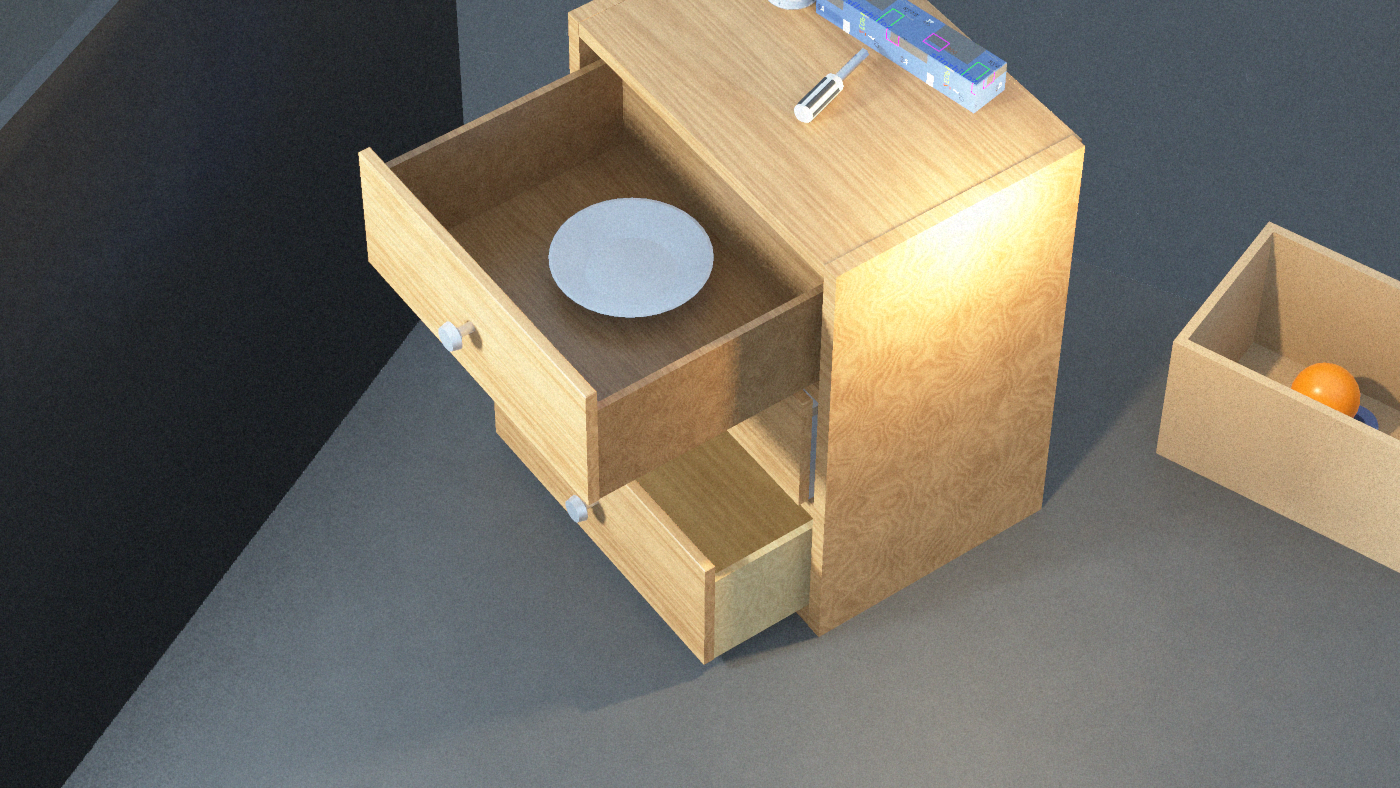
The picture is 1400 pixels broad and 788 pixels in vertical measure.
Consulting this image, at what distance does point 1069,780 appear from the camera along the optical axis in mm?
3399

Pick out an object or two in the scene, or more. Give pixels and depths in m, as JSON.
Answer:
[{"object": "plate", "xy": [631, 257], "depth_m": 3.358}]

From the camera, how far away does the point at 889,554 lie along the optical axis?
349.1 centimetres

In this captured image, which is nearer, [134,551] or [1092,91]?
[134,551]

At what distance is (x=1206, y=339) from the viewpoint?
3604 mm

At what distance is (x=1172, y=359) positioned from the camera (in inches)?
140.16

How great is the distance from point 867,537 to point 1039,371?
9.04 inches

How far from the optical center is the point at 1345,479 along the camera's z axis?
3.525 m

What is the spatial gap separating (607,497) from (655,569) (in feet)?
0.282

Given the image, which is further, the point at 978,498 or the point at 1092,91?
the point at 1092,91

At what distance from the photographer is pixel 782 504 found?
11.797ft

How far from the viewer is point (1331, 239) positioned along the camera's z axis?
476.2 cm

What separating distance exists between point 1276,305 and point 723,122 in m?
0.752

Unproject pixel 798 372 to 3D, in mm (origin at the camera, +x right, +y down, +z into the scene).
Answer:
(89, -19, 3238)

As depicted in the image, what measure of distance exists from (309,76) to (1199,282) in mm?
1428

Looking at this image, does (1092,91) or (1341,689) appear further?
(1092,91)

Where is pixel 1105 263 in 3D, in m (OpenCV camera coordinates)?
(0.535, -0.172, 4.731)

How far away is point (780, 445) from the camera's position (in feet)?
11.004
